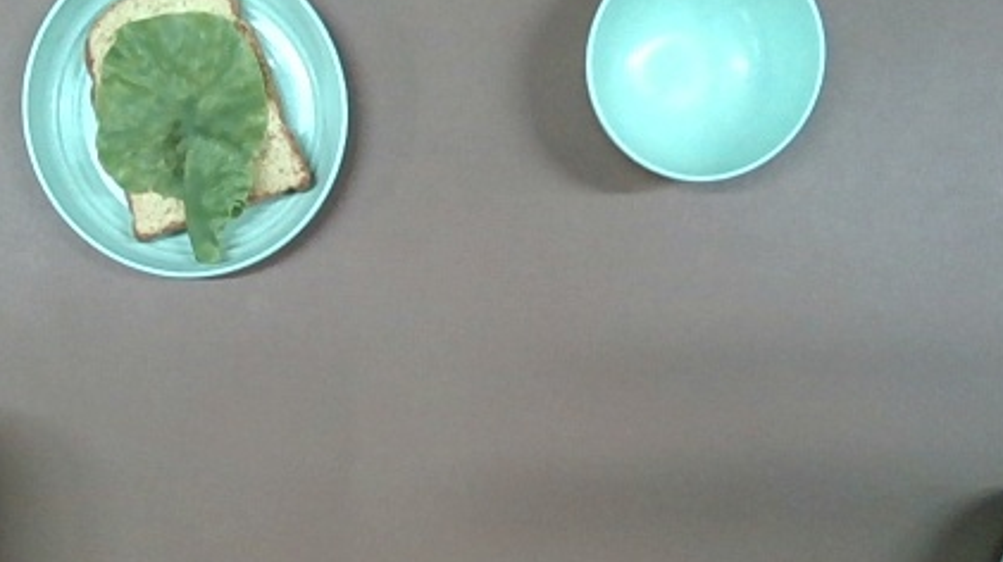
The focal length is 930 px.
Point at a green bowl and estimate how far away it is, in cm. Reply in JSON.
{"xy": [706, 41], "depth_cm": 56.0}
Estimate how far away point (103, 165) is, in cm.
55.8
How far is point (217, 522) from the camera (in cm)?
62.7
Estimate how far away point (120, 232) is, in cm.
58.3
